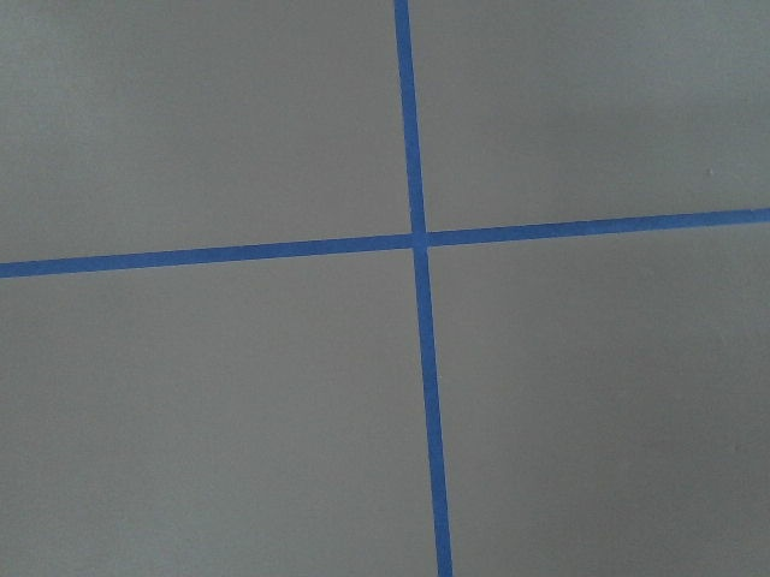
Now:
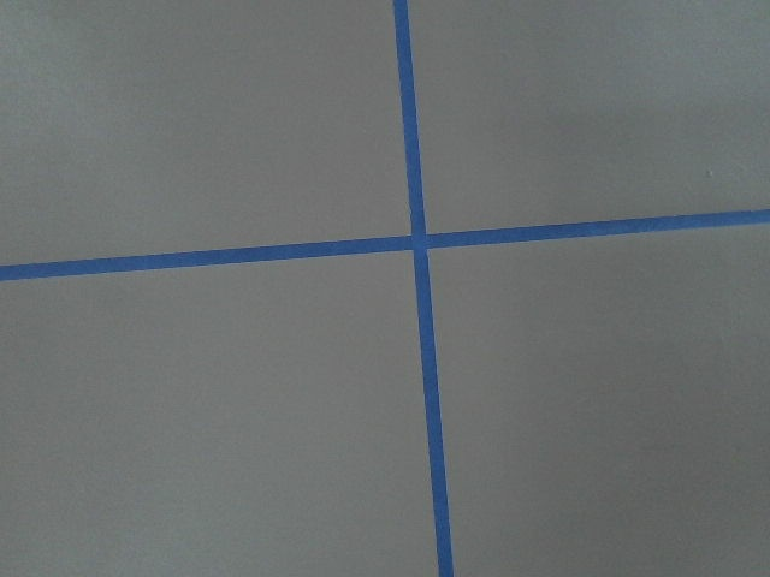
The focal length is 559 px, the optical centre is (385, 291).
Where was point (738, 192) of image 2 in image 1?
[738, 191]
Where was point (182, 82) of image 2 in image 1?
[182, 79]
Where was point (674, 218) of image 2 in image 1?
[674, 217]
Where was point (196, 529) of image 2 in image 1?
[195, 528]
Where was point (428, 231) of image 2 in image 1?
[428, 229]
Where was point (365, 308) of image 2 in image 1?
[364, 306]
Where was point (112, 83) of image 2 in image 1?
[112, 81]
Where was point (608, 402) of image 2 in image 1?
[608, 401]
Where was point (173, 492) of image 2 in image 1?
[172, 490]
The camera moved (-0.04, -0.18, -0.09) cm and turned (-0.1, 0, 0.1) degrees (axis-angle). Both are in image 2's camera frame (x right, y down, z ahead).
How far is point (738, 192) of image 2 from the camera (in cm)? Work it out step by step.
In image 1: (738, 191)
Lens distortion: small
Without the rotation = (738, 191) rotated by (0.1, 0, -0.1) degrees = (738, 189)
Disparity in y = 189 - 192 = -3 px, too small to triangulate
Depth by eye ≈ 38.7 cm
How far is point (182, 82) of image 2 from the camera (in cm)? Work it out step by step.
In image 1: (182, 79)
Lens distortion: small
Without the rotation = (182, 79) rotated by (0.1, 0, -0.1) degrees = (181, 78)
Disparity in y = 78 - 82 = -4 px, too small to triangulate
Depth by eye ≈ 38.4 cm
